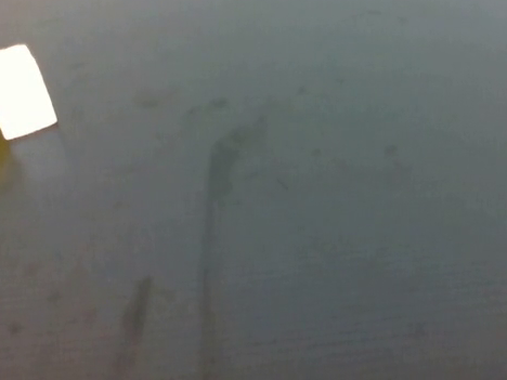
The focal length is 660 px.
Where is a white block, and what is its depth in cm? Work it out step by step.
Pixel: (17, 91)
Edges: (1, 50), (31, 132)
Apparent size = sqrt((31 - 1)^2 + (132 - 50)^2) = 87 px
Actual size: about 4.7 cm
Depth = focal length * actual size / apparent size = 660 * 4.7 / 87 = 35.7 cm
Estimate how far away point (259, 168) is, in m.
0.344
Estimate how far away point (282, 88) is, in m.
0.395
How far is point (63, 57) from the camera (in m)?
0.415
